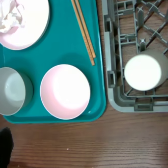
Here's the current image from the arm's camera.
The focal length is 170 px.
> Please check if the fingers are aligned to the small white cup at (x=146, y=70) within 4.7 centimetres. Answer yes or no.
No.
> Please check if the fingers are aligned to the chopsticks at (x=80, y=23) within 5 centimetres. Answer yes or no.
Yes.
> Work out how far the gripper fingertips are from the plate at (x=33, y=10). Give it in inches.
16.7 inches.
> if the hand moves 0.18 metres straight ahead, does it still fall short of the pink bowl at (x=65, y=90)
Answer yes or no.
Yes.
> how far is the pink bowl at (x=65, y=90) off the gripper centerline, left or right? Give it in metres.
Left 0.063 metres.
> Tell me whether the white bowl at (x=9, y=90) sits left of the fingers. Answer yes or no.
Yes.
